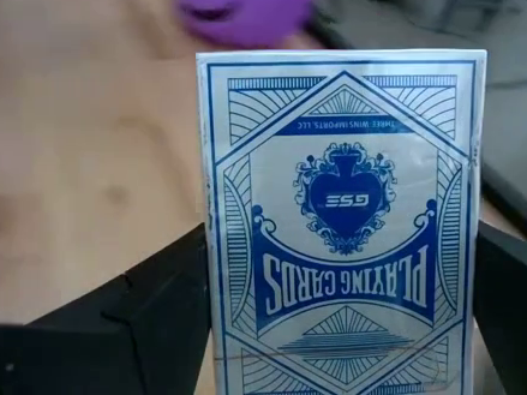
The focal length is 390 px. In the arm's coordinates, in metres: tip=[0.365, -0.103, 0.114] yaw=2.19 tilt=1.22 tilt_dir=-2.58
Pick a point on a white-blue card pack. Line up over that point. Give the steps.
White-blue card pack: at (341, 130)
Where the gripper would land: (346, 241)
Gap right in the picture ≈ -0.011 m
Gap up in the picture ≈ 0.000 m
Picture right, in the arm's axes = (cos(yaw), sin(yaw)) = (cos(2.19), sin(2.19)) = (-0.580, 0.814)
Picture up, in the arm's axes = (-sin(yaw), cos(yaw)) = (-0.814, -0.580)
Move = gap right · picture right + gap up · picture up = -0.011 · (-0.580, 0.814) + 0.000 · (-0.814, -0.580) = (0.006, -0.009) m
Target = tip + move = (0.365, -0.103) + (0.006, -0.009) = (0.371, -0.112) m
Distance to move = √(0.006² + (-0.009)²) = 0.011 m
Already lined up (within 0.02 m)? 0.011 < 0.02, so yes
